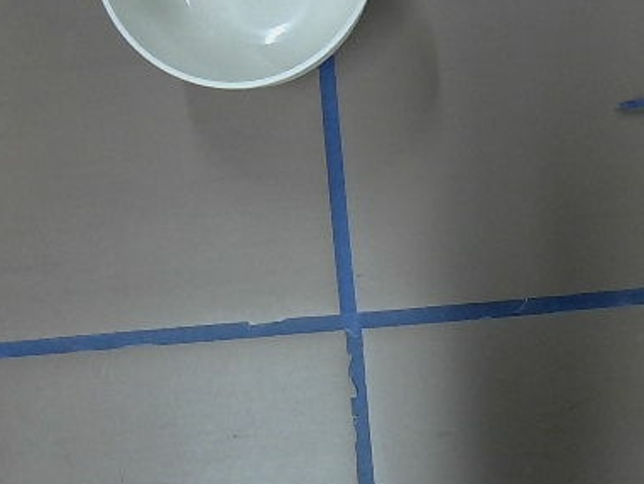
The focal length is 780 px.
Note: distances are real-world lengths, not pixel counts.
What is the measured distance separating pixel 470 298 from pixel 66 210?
25.4cm

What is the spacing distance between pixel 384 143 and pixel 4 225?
241 millimetres

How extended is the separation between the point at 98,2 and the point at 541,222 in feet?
0.986

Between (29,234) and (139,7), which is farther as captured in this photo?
(29,234)

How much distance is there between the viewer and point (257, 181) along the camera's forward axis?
486mm

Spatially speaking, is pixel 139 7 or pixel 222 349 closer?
pixel 139 7

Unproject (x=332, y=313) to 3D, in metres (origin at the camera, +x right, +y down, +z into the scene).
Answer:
(0.006, 0.044, 0.479)

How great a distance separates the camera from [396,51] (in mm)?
474

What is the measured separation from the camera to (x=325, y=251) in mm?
480

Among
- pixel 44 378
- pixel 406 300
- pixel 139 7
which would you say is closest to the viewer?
pixel 139 7

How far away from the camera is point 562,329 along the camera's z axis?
0.457m

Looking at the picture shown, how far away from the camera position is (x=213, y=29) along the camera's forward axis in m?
0.476

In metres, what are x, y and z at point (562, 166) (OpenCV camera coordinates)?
(0.143, -0.045, 0.458)

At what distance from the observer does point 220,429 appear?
0.489 metres

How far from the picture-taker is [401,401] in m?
0.472

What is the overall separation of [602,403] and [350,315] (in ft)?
0.528

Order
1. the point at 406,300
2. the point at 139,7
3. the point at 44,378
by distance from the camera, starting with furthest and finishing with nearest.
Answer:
1. the point at 44,378
2. the point at 406,300
3. the point at 139,7

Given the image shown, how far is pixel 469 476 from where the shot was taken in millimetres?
465

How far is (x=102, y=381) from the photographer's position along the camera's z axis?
500 millimetres

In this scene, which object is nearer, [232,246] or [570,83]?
[570,83]

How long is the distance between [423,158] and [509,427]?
17.1 centimetres

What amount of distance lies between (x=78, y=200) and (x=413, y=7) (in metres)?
0.236

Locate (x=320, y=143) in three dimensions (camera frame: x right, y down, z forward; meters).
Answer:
(-0.001, -0.060, 0.481)
